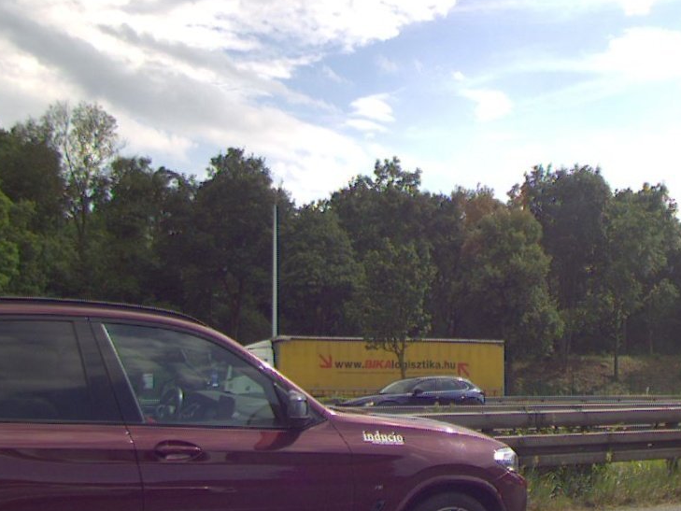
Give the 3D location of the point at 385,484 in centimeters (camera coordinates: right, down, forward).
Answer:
(23, 115, 471)

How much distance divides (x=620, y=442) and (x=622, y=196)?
2764 inches

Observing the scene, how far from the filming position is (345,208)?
69383 mm

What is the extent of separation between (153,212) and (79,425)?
2536 inches

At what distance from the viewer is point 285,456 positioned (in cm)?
450

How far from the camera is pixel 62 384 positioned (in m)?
4.37

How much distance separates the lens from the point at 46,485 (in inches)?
153

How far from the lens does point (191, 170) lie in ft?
226

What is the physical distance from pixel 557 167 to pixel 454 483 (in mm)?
69030

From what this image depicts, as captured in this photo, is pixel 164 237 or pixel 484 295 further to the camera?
pixel 164 237

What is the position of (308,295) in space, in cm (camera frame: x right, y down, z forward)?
(-216, 271, 6457)

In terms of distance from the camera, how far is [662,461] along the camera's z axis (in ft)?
32.1

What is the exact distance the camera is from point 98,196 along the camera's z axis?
208 feet

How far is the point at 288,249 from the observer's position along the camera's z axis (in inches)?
2419

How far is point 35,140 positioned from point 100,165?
14.1 ft

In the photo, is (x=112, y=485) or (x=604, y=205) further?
(x=604, y=205)

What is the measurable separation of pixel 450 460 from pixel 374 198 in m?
64.8

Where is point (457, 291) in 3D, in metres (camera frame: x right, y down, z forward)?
(8.10, 2.42, 63.36)

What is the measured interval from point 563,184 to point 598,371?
14425 mm

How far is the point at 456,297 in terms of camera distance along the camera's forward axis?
208ft

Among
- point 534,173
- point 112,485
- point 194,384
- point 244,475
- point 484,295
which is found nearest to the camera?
point 112,485

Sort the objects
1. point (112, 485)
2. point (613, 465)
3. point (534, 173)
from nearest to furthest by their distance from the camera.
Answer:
point (112, 485) < point (613, 465) < point (534, 173)

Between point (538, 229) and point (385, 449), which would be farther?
point (538, 229)
